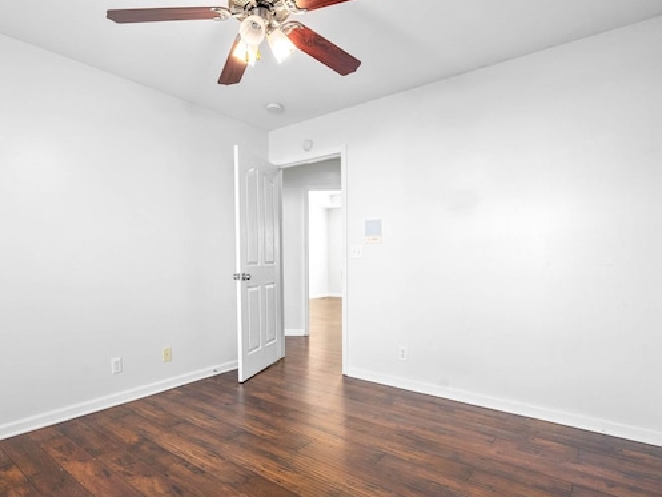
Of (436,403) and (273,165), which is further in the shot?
(273,165)

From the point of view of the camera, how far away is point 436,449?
2.09 meters

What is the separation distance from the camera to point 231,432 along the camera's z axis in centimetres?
222

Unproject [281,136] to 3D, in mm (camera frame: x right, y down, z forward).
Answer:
(-566, -1244, 3960)

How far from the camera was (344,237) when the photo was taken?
3.41 metres

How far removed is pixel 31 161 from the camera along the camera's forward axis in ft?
7.33

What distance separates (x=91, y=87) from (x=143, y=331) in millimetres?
1908

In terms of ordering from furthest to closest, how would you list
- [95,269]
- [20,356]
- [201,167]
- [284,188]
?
[284,188] > [201,167] > [95,269] > [20,356]

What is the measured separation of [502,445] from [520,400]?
55 centimetres

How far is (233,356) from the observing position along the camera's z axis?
140 inches

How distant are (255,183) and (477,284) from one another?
7.09 feet

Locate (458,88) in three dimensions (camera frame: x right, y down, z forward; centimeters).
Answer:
(99, -125, 288)

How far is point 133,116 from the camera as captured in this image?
2795mm

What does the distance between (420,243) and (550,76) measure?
1.43 m

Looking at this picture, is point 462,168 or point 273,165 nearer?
point 462,168

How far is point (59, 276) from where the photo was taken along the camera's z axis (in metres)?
2.35

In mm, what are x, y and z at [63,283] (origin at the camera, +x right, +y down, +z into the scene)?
(-1886, 245, 2368)

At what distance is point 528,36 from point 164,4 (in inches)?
87.6

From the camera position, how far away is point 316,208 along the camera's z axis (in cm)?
951

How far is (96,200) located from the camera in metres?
2.57

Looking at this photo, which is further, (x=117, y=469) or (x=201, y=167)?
(x=201, y=167)

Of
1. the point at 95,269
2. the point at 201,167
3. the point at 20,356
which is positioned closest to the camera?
the point at 20,356

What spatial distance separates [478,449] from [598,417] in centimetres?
88
